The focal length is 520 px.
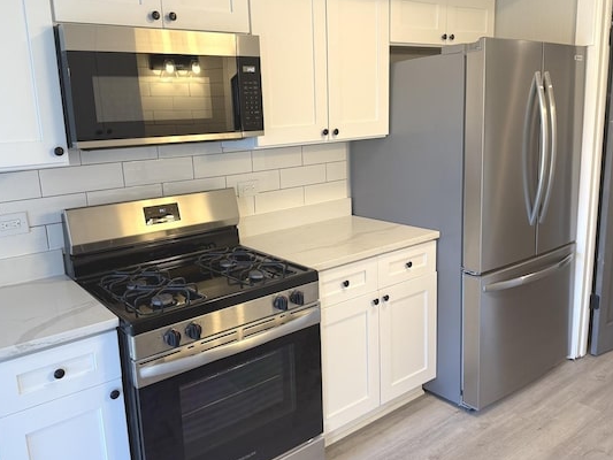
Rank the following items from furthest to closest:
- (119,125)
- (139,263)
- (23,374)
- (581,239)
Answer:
(581,239), (139,263), (119,125), (23,374)

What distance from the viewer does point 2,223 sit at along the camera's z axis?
1917 millimetres

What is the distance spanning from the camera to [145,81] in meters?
1.83

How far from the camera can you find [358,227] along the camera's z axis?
9.15ft

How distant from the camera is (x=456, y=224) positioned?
255cm

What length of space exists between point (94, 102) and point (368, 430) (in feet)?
6.37

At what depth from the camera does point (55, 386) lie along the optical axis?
60.6 inches

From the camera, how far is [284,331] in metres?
1.96

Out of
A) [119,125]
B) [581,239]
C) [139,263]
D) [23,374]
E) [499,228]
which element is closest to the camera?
[23,374]

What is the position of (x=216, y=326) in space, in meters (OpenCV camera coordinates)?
(-0.30, 0.32, 1.75)

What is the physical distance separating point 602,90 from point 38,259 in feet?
9.68

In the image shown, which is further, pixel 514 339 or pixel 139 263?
pixel 514 339

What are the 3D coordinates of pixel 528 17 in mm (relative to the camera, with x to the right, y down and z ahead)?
(1297, -1243, 3081)

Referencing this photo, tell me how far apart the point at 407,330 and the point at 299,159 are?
1040 millimetres

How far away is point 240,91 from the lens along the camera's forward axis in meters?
2.07

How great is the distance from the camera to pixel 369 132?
8.70 feet

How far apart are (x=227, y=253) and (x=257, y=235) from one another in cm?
39

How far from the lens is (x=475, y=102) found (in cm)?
235

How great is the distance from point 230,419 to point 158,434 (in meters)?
0.28

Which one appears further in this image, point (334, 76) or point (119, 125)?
point (334, 76)

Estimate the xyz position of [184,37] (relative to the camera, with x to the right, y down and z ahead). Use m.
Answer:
(-0.45, -0.71, 1.88)

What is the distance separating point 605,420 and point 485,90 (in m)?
1.72
